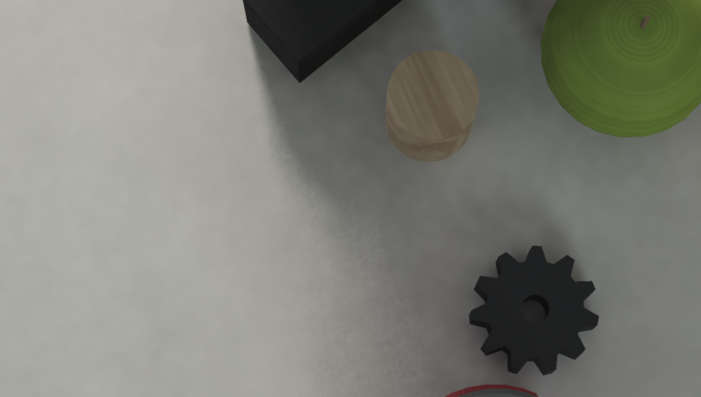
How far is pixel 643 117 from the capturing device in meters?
0.74

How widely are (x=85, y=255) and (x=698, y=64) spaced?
0.28 meters

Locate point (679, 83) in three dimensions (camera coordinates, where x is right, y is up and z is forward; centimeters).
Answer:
(13.8, 4.8, 73.4)

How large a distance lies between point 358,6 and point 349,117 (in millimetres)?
55

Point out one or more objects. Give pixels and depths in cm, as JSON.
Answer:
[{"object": "cylinder", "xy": [431, 105], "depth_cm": 75.0}]

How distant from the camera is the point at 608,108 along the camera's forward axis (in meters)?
0.74

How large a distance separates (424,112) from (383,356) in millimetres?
111

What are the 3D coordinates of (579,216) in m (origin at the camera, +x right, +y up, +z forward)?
(0.103, -0.008, 0.786)

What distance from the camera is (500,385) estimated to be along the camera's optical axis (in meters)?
0.68

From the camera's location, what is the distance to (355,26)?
78.2 cm

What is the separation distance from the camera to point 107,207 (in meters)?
0.79

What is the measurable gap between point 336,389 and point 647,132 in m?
0.18

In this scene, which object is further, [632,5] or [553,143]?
[553,143]

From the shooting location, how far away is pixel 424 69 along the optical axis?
2.471 feet

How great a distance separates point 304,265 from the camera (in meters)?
0.78

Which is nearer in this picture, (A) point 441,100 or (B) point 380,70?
(A) point 441,100

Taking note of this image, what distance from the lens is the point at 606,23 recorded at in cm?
73.1
